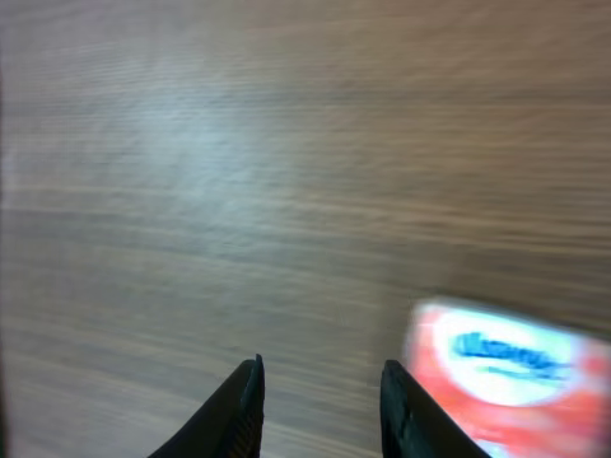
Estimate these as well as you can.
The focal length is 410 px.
1. please estimate depth for the spot at pixel (125, 192)
20.3 cm
2. please estimate depth for the spot at pixel (117, 238)
20.4 cm
3. please estimate depth for the spot at pixel (427, 19)
15.3 cm
4. please estimate depth for the spot at pixel (208, 117)
18.7 cm
5. please estimate depth for the spot at pixel (402, 277)
15.4 cm
6. please estimate depth for the spot at pixel (447, 38)
15.0 cm
7. What is the depth value of the spot at pixel (572, 428)?
12.4 cm
